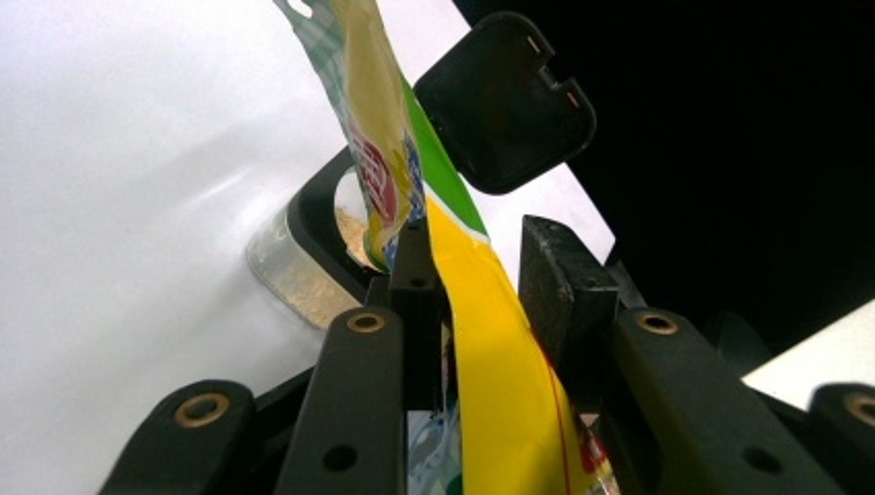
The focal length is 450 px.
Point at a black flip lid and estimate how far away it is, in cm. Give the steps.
Position in the image: (504, 100)
Opposite edges: (458, 43), (547, 167)
Apparent size = √((547 - 458)² + (167 - 43)²) = 153 px
True size ≈ 7.1 cm
Depth = focal length × true size / apparent size = 450 × 7.1 / 153 = 20.9 cm
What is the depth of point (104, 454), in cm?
18.8
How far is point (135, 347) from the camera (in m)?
0.205
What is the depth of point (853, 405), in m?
0.064
